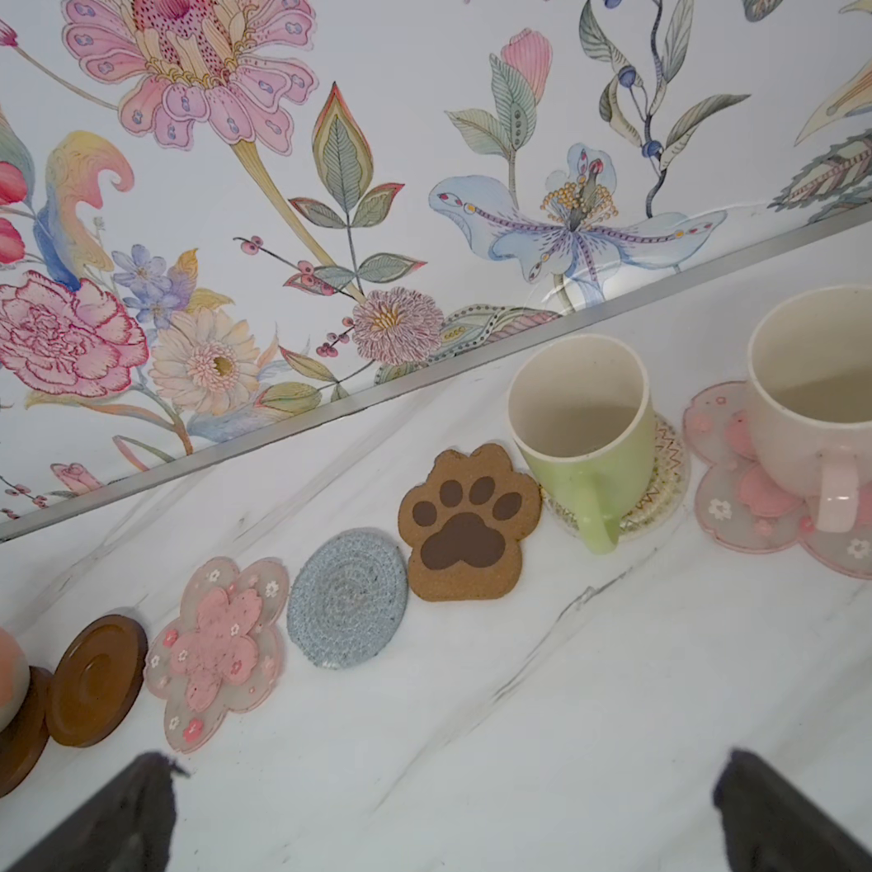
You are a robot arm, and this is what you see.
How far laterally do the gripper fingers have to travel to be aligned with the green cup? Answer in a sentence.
Taken left-right from the claw, the green cup is located 97 mm to the right.
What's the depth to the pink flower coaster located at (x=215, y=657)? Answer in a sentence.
The pink flower coaster located at (x=215, y=657) has a depth from the camera of 472 mm.
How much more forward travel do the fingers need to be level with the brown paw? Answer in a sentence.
The axial distance from the jaws to the brown paw is 305 mm.
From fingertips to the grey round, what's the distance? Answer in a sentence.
Right now, the grey round is 359 mm from the gripper tips.
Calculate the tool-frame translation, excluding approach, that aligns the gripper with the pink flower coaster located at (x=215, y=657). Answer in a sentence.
The sideways and vertical offset from the gripper's axis to the pink flower coaster located at (x=215, y=657) is 187 mm to the left and 260 mm down.
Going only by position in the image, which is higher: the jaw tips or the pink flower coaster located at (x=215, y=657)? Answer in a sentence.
In the image, the pink flower coaster located at (x=215, y=657) appears higher than the jaw tips.
